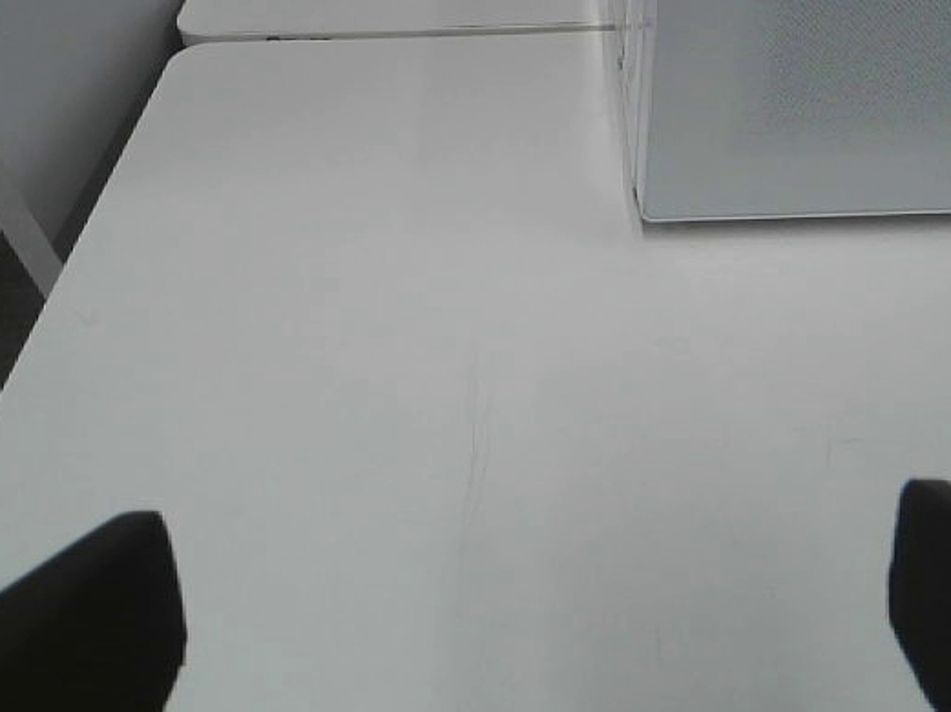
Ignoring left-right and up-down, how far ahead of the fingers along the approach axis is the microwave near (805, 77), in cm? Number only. 36.6
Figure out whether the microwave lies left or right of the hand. right
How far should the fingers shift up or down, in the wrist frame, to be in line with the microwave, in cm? up 3.4
